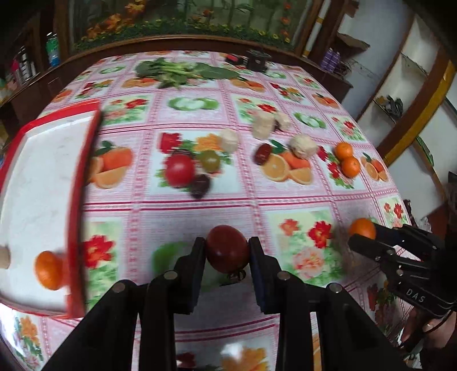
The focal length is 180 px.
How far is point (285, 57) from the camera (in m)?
0.954
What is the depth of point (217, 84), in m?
0.313
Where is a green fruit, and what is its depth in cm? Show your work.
Location: (210, 160)
Edge pixels: (210, 150), (210, 173)
Apparent span = 173 - 150 = 23 px
True span ≈ 2.5 cm
Distance from the camera = focal length * true span / apparent span = 180 * 2.5 / 23 = 19.6 cm
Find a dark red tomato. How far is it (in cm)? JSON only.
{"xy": [228, 248], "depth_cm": 10.3}
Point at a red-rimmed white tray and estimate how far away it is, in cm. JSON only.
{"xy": [83, 183], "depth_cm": 15.2}
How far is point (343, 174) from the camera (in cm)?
24.9
